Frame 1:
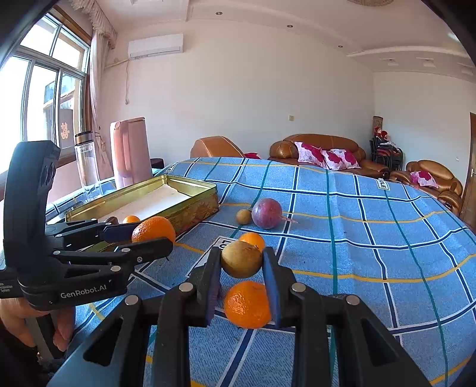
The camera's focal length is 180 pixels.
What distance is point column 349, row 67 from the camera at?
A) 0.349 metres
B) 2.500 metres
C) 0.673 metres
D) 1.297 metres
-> B
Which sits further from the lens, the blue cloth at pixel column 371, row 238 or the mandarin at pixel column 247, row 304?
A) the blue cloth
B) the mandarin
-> A
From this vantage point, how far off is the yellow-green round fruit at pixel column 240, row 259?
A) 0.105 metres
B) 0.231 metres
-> A
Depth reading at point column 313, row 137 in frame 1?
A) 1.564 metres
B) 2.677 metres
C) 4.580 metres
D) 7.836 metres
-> B
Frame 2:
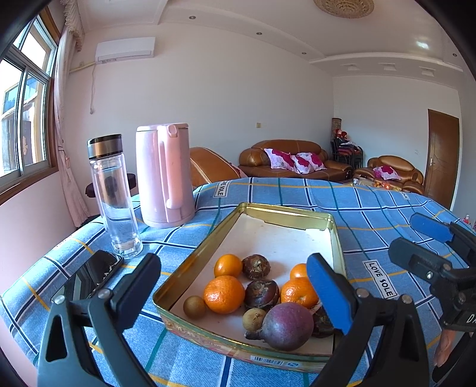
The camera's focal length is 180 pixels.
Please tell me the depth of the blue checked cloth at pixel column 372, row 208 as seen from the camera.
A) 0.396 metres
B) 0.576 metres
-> A
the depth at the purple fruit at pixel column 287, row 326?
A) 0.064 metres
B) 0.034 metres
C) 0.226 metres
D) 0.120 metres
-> D
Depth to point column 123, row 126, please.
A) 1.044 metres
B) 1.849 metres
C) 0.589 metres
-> B
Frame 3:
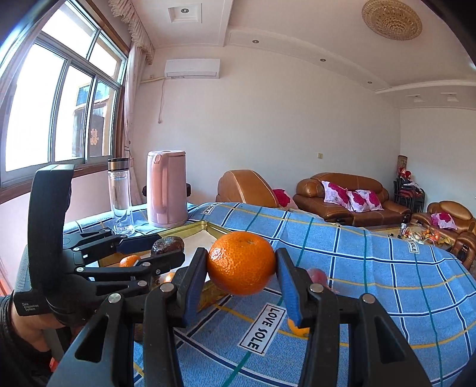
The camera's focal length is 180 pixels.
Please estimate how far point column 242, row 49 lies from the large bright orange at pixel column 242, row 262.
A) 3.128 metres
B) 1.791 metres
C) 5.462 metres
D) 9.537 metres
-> A
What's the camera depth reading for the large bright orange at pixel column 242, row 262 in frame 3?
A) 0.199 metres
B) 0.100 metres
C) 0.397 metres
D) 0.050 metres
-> B
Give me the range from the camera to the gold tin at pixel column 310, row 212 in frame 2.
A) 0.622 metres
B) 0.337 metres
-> B
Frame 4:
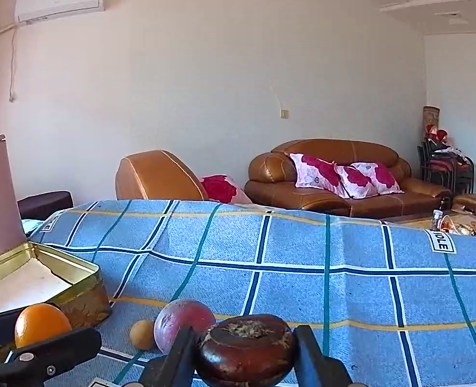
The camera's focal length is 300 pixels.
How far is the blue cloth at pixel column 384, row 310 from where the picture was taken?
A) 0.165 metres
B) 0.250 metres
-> B
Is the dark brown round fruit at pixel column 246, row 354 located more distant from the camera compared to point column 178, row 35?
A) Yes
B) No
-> B
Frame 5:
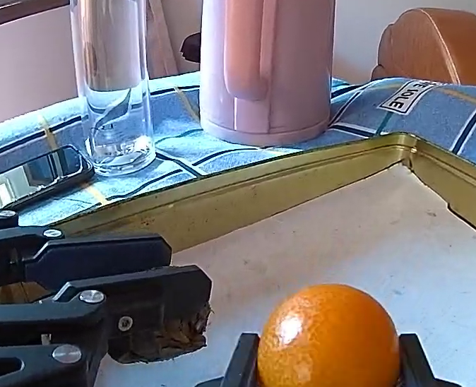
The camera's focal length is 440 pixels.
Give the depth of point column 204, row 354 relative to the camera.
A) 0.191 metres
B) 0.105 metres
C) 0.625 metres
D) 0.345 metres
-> A
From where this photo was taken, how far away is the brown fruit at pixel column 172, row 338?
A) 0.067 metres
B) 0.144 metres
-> B
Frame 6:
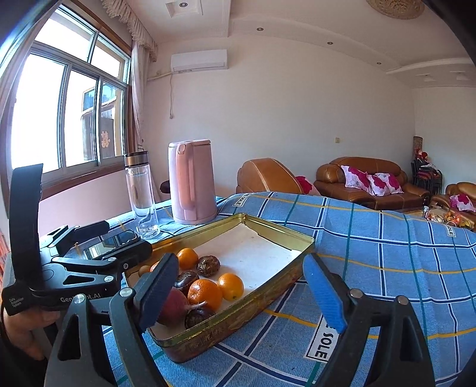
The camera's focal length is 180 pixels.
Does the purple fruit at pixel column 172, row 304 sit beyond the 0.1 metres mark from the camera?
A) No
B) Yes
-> B
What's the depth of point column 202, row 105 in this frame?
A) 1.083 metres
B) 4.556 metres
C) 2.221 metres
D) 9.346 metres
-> C
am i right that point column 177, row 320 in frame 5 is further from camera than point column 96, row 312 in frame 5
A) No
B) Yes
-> B
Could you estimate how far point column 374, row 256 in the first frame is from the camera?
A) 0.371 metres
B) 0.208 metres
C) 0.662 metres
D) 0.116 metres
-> B
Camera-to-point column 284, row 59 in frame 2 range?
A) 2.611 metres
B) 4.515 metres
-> A
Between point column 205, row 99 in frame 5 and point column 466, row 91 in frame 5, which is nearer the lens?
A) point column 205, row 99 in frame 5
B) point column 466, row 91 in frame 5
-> B
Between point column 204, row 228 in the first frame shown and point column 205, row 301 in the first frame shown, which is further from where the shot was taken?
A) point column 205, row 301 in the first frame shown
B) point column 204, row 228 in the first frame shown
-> B
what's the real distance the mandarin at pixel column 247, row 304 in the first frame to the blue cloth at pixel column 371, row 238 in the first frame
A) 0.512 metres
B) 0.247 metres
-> B
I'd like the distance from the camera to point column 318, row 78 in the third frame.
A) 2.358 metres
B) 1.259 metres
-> A
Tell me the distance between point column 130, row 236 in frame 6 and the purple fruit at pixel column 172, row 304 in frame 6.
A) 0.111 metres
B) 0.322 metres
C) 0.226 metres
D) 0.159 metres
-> B
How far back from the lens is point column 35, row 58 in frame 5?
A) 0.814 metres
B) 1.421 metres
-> B
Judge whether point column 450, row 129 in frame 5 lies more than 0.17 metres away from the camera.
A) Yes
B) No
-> A
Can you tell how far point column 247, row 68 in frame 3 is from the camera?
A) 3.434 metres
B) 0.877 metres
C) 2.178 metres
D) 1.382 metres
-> C
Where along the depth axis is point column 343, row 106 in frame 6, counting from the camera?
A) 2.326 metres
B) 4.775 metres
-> A
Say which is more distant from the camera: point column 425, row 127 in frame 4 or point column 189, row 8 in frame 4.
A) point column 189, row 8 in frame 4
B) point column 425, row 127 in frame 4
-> B
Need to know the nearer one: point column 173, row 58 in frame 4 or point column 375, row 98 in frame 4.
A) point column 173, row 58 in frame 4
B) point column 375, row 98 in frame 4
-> A
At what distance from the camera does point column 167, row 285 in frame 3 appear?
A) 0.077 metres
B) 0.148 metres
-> A
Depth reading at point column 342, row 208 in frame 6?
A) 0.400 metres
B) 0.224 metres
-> A
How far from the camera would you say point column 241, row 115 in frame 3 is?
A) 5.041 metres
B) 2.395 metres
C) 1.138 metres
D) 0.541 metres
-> B
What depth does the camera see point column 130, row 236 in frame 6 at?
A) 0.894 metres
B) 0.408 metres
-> B
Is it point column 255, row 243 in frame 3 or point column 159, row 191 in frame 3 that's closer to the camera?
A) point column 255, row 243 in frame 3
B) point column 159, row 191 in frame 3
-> A
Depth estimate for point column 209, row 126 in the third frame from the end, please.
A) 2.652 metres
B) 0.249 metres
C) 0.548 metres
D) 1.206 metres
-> A
